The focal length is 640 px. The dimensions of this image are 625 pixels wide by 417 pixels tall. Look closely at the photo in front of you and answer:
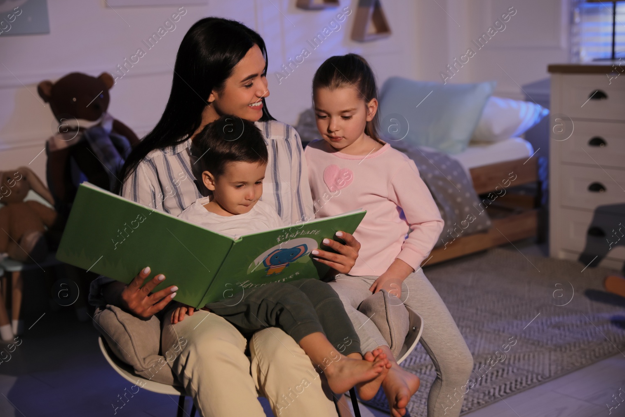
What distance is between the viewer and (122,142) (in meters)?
2.68

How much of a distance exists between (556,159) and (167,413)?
83.0 inches

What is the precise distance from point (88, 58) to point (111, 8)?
0.25 metres

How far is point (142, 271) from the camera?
1189 millimetres

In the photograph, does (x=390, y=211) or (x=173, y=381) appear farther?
(x=390, y=211)

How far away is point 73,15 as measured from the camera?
2775 millimetres

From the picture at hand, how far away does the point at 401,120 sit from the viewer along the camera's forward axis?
11.0 ft

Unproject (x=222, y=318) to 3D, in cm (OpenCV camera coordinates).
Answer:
(-18, 21, 126)

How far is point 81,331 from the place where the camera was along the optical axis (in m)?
2.55

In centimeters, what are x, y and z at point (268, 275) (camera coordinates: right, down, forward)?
(-9, 13, 126)

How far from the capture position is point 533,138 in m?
3.69

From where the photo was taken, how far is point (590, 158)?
9.48 feet

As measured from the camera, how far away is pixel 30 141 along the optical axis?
2.73m

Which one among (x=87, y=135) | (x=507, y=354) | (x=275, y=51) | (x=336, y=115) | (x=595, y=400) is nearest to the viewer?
(x=336, y=115)

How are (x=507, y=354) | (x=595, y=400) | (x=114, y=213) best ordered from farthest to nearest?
(x=507, y=354), (x=595, y=400), (x=114, y=213)

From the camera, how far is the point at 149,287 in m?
1.20

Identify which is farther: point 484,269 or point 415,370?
point 484,269

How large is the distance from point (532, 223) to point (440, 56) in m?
1.23

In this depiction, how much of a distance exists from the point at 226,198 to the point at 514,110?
230cm

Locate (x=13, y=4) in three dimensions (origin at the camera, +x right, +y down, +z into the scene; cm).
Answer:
(-122, -83, 262)

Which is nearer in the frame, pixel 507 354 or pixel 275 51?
pixel 507 354

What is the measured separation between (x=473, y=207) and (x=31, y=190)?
191 centimetres

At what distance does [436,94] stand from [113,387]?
6.98 feet
